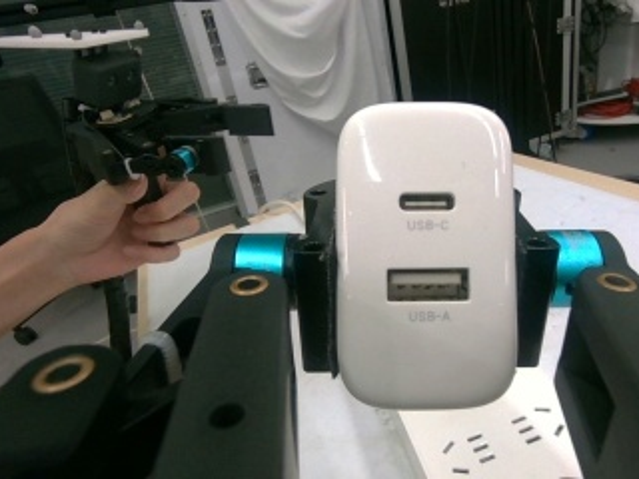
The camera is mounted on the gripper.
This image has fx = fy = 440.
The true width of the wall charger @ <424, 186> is 34 mm.
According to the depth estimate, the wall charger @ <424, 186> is 85 mm from the camera.
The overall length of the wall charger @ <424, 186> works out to 60 mm.
